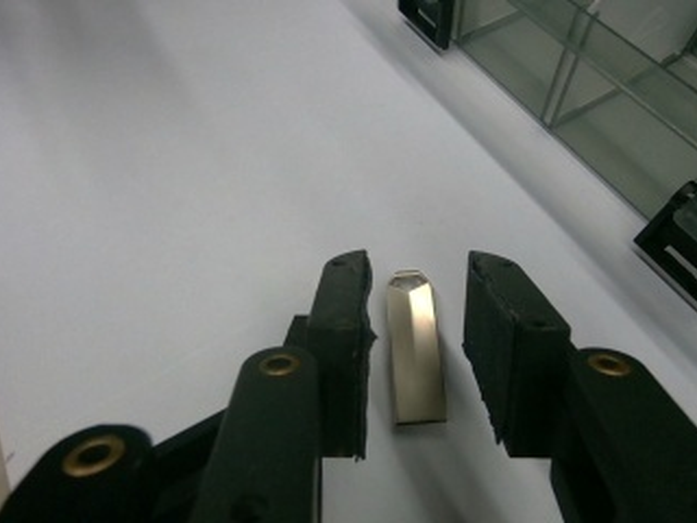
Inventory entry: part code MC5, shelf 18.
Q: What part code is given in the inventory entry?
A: Part code MC5.
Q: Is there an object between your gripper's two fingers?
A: Yes, there is an object between them.
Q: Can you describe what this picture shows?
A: Two black gripper fingers are on either side of a small, shiny metallic object on a white surface, with a clear glass-like structure with black fittings at the upper right.
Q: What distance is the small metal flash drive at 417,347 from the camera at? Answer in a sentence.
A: The depth at the small metal flash drive at 417,347 is 115 millimetres.
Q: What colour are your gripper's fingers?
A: They are black.
